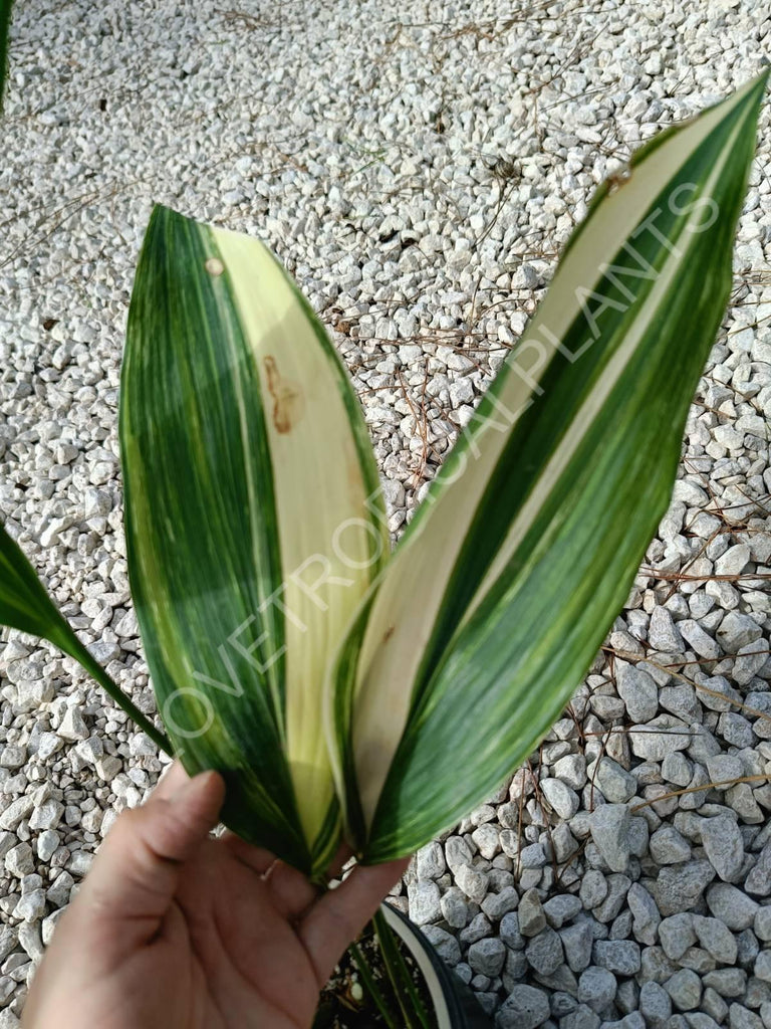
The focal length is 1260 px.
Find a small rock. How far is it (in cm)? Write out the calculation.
Pixel: (611, 834)
Edges: (607, 804), (617, 870)
Size in pixels = √((617 - 607)² + (870 - 804)²) = 67 px
True size ≈ 3.4 cm
Depth = focal length · true size / size in pixels = 1260 · 3.4 / 67 = 63.9 cm
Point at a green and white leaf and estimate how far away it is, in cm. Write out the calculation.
Pixel: (244, 521)
Edges: (208, 227), (280, 855)
Size in pixels = √((280 - 208)² + (855 - 227)²) = 632 px
True size ≈ 21.7 cm
Depth = focal length · true size / size in pixels = 1260 · 21.7 / 632 = 43.3 cm
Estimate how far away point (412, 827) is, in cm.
40.8
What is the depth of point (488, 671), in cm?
39.8
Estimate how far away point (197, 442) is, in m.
0.433
